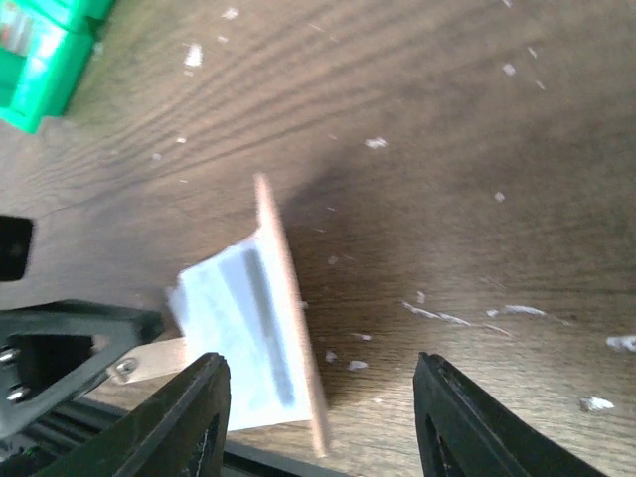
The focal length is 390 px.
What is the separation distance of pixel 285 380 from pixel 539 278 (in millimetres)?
128

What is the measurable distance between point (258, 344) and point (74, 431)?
27.9cm

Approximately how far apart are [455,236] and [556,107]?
0.058 metres

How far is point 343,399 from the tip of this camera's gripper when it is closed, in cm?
10.3

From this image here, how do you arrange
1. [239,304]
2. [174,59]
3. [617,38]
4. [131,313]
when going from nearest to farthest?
1. [617,38]
2. [239,304]
3. [131,313]
4. [174,59]

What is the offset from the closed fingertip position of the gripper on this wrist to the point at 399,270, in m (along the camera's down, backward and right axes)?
(-0.020, -0.078, 0.036)

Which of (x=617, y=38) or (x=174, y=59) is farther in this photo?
(x=174, y=59)

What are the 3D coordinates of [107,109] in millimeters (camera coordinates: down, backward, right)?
(-117, -350, -190)

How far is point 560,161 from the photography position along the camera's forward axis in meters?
0.137

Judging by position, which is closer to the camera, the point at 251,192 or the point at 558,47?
the point at 558,47

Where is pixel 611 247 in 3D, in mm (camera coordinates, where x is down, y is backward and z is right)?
(3, -128, 98)

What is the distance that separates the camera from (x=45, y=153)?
440 mm

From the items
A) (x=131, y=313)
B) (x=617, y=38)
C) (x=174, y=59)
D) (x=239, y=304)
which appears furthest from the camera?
(x=174, y=59)

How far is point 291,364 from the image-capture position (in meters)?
0.198

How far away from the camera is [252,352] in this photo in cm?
21.1

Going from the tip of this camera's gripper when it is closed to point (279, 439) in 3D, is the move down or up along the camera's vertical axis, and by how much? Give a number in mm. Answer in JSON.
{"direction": "down", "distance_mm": 76}

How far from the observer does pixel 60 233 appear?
403mm

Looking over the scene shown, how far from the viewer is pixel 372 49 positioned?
186 mm

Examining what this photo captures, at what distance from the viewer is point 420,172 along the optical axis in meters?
0.169

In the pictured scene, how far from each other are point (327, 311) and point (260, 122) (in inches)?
4.61

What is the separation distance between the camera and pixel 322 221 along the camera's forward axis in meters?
0.200

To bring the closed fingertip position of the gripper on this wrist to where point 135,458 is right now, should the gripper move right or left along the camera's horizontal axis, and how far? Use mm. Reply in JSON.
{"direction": "left", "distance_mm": 28}

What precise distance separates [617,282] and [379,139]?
10.8cm

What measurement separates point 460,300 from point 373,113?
0.094 meters

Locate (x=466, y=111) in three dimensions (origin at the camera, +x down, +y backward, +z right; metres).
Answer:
(-0.052, -0.158, 0.062)

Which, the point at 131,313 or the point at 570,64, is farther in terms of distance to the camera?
the point at 131,313

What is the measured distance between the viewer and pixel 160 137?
29.5 centimetres
